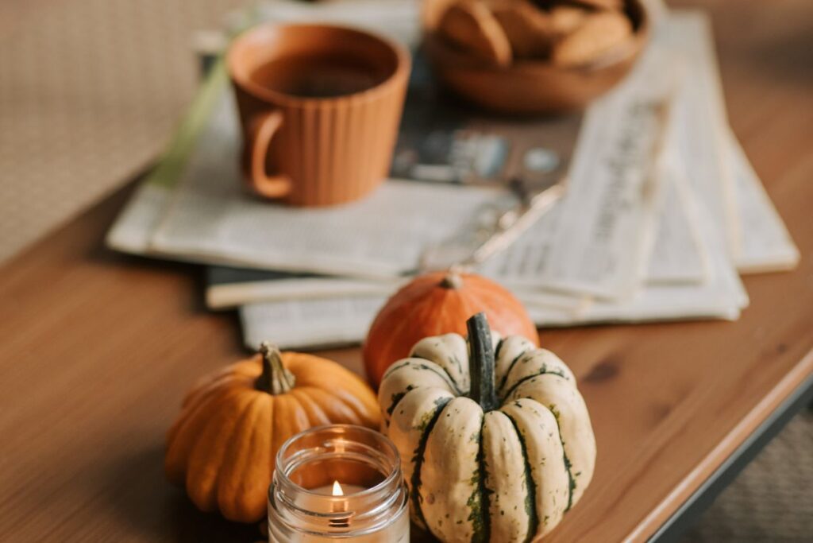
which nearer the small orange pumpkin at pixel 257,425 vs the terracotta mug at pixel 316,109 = small orange pumpkin
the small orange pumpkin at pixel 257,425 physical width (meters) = 0.08
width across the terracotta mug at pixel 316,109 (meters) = 0.09
